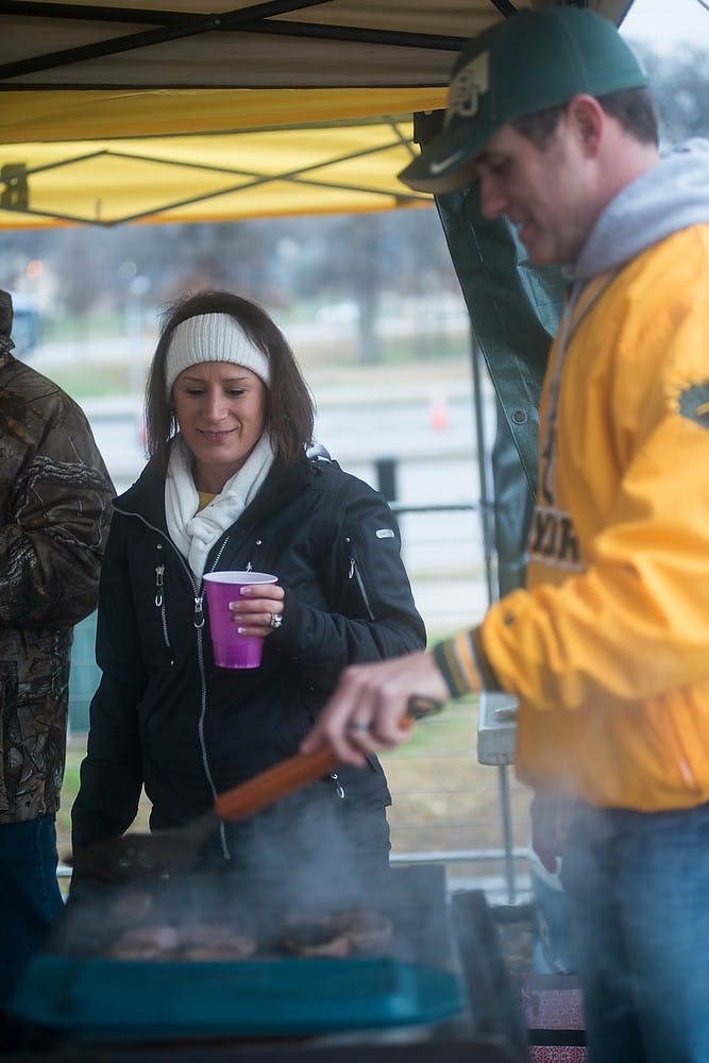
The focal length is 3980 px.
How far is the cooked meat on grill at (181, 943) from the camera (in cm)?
496.5
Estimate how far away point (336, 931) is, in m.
4.971
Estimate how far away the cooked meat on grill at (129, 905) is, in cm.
509.1
